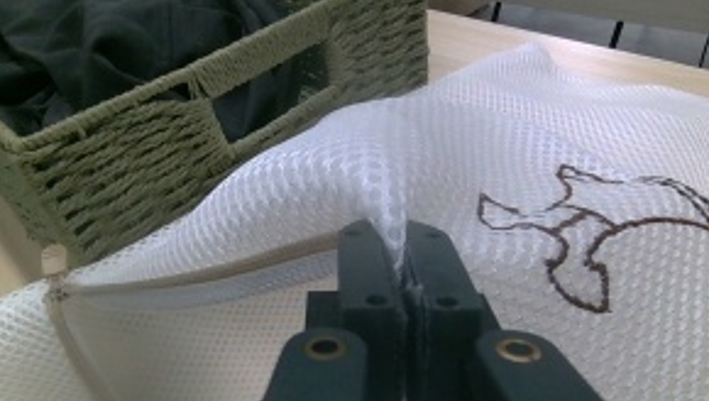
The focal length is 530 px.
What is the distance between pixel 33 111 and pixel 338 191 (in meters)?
0.302

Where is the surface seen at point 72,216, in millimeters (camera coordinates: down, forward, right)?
(7, 240, -130)

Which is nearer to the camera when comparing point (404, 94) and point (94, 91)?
point (94, 91)

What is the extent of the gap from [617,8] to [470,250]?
1427 millimetres

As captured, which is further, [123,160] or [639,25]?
[639,25]

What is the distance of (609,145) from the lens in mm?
314

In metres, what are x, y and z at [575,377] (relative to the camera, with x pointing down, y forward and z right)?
(0.022, 0.065, 0.027)

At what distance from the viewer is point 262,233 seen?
0.465 feet

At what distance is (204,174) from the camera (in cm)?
27.9

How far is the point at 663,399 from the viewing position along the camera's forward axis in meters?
0.126

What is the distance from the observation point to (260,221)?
14.1 cm

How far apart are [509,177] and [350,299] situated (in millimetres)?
109

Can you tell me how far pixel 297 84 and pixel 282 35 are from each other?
61 millimetres

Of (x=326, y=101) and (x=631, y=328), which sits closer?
(x=631, y=328)

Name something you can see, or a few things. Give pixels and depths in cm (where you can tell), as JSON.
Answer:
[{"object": "mesh bag", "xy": [191, 343]}, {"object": "basket", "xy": [128, 160], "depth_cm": 24.9}]

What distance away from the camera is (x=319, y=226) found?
0.448 ft

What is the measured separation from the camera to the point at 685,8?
1243mm

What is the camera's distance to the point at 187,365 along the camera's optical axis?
14.9 cm
